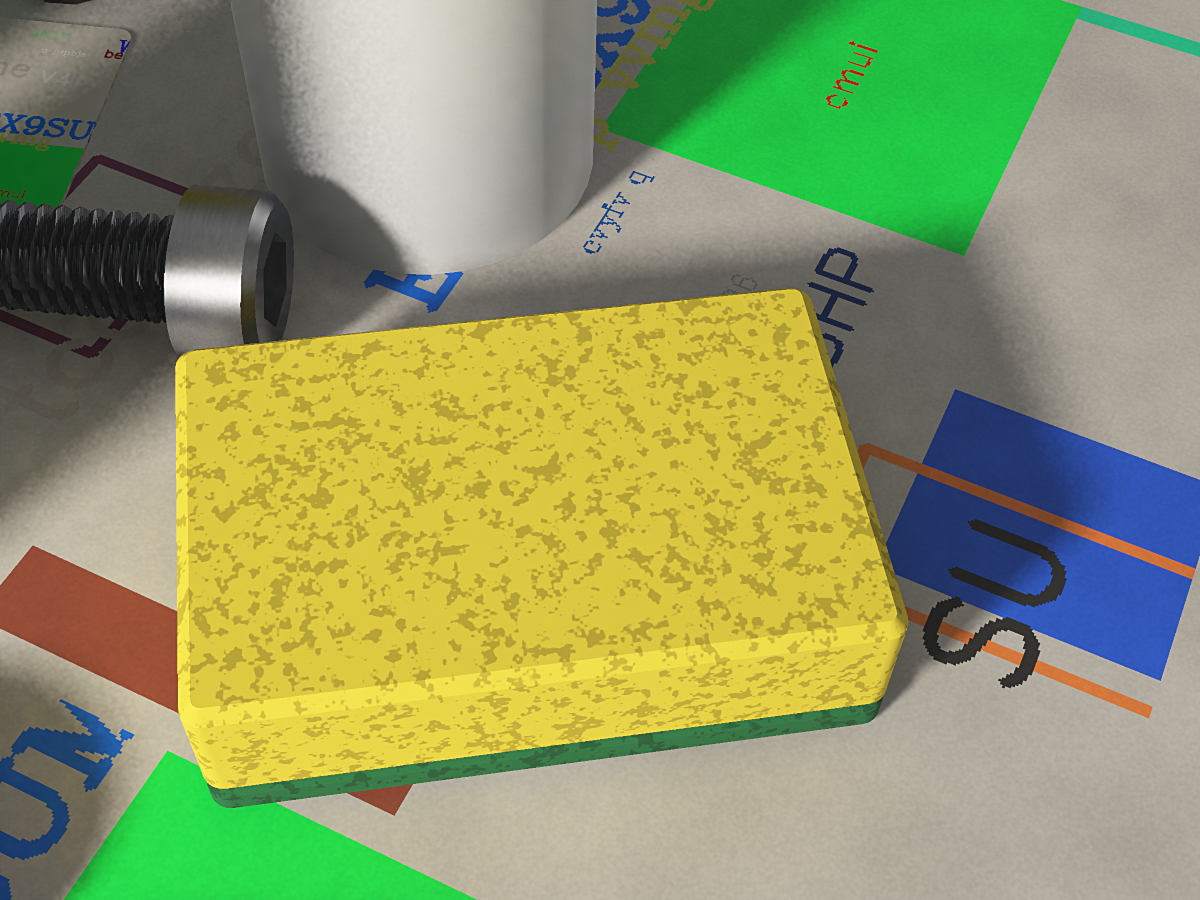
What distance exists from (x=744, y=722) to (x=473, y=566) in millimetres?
50

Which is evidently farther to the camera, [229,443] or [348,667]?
[229,443]

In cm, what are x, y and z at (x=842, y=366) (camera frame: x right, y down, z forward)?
(4.5, -1.5, 30.5)

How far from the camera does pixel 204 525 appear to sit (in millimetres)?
246

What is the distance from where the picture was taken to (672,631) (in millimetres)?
237

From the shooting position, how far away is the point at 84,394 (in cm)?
29.8

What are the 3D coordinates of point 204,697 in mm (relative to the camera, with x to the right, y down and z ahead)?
(-55, 34, 229)

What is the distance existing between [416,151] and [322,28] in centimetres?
2.9

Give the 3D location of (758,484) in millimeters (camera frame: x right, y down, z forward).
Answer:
(24, 5, 253)

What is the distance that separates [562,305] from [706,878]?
0.115 meters

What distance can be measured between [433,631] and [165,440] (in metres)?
0.081

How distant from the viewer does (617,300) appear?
31.4cm

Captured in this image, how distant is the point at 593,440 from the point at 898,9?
159mm

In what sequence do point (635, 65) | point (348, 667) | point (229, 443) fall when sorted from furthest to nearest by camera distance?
point (635, 65)
point (229, 443)
point (348, 667)

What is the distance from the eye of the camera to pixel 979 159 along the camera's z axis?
1.109 feet

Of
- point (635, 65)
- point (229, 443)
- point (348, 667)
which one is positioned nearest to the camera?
point (348, 667)

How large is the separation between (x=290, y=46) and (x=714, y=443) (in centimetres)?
9.9

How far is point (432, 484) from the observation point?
0.825 feet

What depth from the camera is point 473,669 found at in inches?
9.17

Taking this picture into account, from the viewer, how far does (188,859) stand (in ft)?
0.810

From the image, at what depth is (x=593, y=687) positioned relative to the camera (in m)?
0.237

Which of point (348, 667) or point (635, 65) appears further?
point (635, 65)
